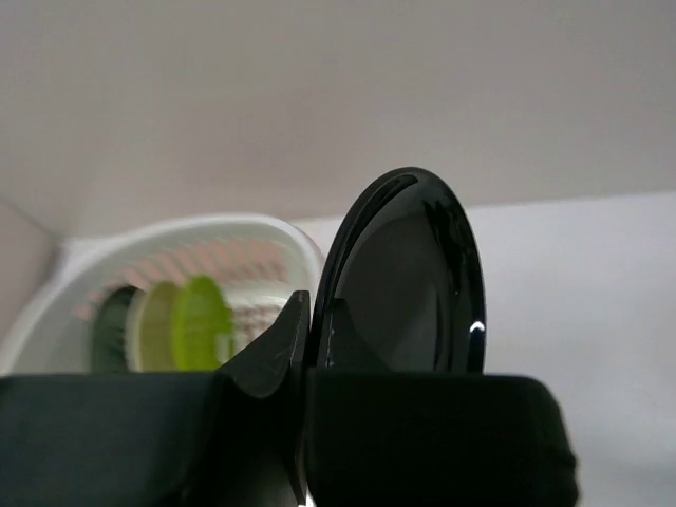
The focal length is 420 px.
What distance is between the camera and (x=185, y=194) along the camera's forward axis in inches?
23.12

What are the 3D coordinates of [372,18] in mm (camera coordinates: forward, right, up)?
(368, 31, 214)

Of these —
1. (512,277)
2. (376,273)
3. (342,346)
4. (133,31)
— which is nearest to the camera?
(342,346)

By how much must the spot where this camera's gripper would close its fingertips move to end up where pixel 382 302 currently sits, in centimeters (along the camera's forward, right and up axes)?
(2.2, 2.5, -0.2)

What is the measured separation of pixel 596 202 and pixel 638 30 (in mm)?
288

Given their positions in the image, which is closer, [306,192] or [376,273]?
[376,273]

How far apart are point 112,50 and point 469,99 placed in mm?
364

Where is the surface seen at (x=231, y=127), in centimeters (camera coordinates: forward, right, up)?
(47.9, -12.3, 15.1)

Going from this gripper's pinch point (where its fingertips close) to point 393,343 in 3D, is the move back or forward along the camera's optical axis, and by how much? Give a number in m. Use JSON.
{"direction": "forward", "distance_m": 0.027}

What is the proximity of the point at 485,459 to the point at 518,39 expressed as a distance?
45.0 centimetres

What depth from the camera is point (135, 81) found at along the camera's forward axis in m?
0.421

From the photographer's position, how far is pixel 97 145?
0.500 metres

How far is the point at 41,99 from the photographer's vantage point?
1.440ft

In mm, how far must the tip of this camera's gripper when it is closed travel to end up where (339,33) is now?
322

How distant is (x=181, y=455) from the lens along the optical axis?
3.3cm

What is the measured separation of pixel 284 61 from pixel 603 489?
1.831ft

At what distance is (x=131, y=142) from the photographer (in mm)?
495

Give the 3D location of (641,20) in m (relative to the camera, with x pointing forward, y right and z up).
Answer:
(0.375, 0.277, 0.216)

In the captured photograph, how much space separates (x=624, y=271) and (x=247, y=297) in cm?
51.8

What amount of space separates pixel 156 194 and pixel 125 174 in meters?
0.051

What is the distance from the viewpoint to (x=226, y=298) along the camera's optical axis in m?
0.579

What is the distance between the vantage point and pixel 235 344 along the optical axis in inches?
20.90

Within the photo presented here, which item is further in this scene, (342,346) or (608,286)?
(608,286)

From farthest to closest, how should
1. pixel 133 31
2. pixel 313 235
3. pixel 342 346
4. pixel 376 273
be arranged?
pixel 313 235 > pixel 133 31 > pixel 376 273 > pixel 342 346

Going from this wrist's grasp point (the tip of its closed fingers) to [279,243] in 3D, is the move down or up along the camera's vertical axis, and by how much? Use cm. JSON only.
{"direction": "up", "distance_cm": 3.2}

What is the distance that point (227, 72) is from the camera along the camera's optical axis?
414 mm
